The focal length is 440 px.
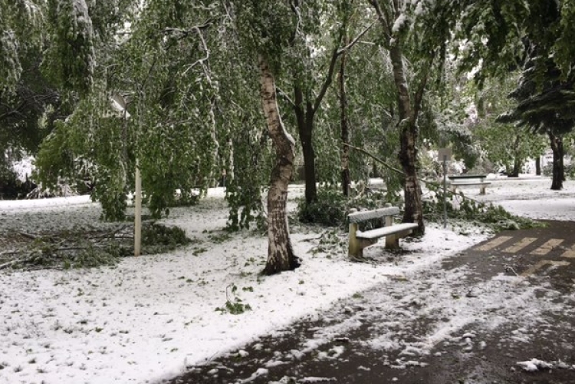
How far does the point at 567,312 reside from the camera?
4633 millimetres

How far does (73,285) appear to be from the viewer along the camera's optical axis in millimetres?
6195

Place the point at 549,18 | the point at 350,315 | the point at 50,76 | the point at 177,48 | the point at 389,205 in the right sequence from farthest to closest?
the point at 389,205
the point at 177,48
the point at 50,76
the point at 350,315
the point at 549,18

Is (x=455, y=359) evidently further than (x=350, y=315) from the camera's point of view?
No

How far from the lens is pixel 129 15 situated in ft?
25.0

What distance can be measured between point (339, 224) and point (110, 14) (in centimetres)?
666

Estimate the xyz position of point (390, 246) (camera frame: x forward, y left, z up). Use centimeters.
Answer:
(835, -197, -103)

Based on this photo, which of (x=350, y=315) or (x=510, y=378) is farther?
(x=350, y=315)

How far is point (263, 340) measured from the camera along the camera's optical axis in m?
4.20

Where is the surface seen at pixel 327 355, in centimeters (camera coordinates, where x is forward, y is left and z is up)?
(378, -35, -141)

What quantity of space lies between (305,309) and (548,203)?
13946mm

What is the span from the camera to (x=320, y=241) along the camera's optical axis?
8594mm

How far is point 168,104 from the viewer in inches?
356

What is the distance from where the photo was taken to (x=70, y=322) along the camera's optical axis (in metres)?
4.73

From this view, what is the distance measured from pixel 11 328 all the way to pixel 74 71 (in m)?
3.05

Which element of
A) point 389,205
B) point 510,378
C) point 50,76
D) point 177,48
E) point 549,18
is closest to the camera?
point 510,378

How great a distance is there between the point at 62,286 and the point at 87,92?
106 inches

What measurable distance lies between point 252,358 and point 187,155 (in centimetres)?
259

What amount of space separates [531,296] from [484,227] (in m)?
5.56

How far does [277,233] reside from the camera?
21.1 ft

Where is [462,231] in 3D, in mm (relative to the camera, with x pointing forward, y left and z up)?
(9984, -3991, -900)

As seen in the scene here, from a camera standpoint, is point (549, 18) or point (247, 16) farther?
point (247, 16)

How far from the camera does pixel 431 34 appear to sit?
13.3 feet
